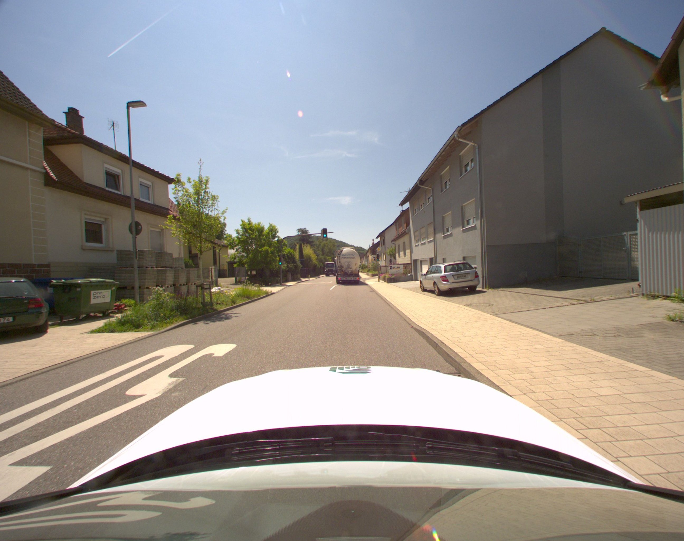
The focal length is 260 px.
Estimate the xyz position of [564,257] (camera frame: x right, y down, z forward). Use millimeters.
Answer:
(9406, -505, 11080)

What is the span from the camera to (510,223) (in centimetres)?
1140

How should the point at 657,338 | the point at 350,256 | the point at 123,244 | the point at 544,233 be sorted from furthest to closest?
the point at 350,256, the point at 123,244, the point at 544,233, the point at 657,338

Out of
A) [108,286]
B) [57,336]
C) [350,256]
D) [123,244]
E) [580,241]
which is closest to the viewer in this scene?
[57,336]

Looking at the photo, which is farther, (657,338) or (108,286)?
(108,286)

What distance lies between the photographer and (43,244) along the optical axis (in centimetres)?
1000

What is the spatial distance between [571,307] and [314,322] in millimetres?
6617

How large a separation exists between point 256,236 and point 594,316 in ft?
88.9

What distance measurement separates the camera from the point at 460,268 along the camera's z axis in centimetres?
1166

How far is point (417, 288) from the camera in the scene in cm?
1717

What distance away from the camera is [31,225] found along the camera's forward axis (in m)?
9.63

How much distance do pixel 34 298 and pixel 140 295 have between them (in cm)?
469

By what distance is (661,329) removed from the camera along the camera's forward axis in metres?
4.40

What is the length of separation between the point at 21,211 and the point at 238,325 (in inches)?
382

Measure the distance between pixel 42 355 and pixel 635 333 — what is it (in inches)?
421

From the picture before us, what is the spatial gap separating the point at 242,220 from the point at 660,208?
96.9 ft

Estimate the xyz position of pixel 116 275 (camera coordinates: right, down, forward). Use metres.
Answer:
(-9.71, 0.28, 10.79)

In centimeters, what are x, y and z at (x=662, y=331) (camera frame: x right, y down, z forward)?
(538, 104, 436)

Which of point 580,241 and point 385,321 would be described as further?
point 580,241

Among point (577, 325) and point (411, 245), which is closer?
point (577, 325)

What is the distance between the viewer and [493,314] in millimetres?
6574

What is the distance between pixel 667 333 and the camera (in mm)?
4276

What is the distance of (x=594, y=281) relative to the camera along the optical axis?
8.96m
